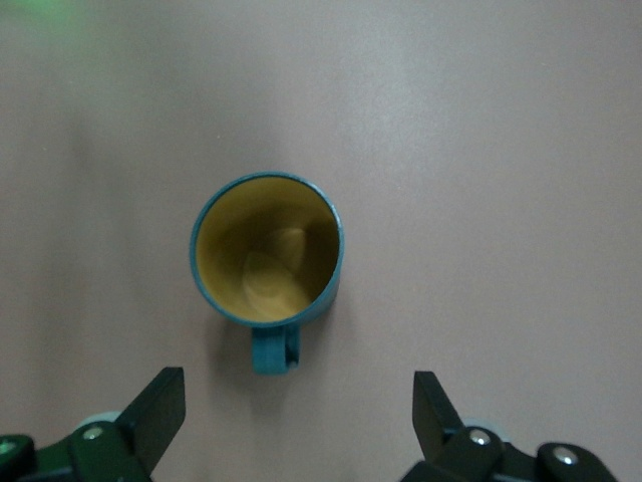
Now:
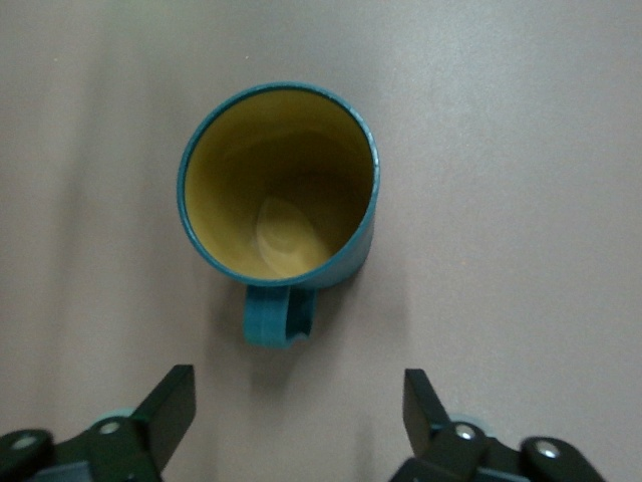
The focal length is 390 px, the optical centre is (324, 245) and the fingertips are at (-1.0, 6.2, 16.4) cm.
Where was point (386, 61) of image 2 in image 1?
[334, 133]
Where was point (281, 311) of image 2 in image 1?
[281, 345]
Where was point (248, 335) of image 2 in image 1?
[256, 367]
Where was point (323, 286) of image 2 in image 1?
[305, 322]
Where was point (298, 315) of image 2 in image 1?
[288, 348]
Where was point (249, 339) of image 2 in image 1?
[256, 370]
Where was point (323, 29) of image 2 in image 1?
[280, 110]
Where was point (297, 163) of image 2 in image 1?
[272, 223]
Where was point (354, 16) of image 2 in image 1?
[304, 99]
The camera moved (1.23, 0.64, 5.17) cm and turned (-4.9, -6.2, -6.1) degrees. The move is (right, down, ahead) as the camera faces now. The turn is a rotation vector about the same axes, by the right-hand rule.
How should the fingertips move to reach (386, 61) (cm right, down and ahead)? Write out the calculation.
Match in image 1: (334, 133)
Lens distortion: small
With the camera's turn undone = (334, 133) rotated by (4.9, 6.2, 6.1) degrees = (392, 99)
Parallax in y = 99 - 61 = 38 px
Pixels from centre = 99 - 245 = -146 px
Depth = (focal length * move down - pixels from centre * move ahead) / parallax = (390 * 0.64 - (-146) * 5.17) / 38 = (249.6 - (-754.82)) / 38 = 1004.42 / 38 = 26.4 cm
Right of the camera ~ 4.3 cm
Down from the camera ~ -12.5 cm
Offset = (right, down, depth) - fingertips = (4.3, -12.5, 26.4) - (-1.0, 6.2, 16.4) = (5.3, -18.7, 10.0) cm
Between the fingers? no
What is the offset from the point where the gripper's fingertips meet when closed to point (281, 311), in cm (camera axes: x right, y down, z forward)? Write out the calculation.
Match in image 1: (281, 345)
Lens distortion: small
With the camera's turn undone = (281, 345) rotated by (4.9, 6.2, 6.1) degrees = (315, 307)
Parallax in x = 315 - 281 = 34 px
Pixels from centre = 315 - 324 = -9 px
Depth = (focal length * move right - pixels from centre * move ahead) / parallax = (390 * 1.23 - (-9) * 5.17) / 34 = (479.7 - (-46.53)) / 34 = 526.23 / 34 = 15.5 cm
Right of the camera = (x - centre x) * depth / focal length = (281 - 324) * 15.5 / 390 = -1.7 cm
Down from the camera = (y - centre y) * depth / focal length = (311 - 245) * 15.5 / 390 = 2.6 cm
Offset = (right, down, depth) - fingertips = (-1.7, 2.6, 15.5) - (-1.0, 6.2, 16.4) = (-0.7, -3.6, -0.9) cm
Between the fingers? no
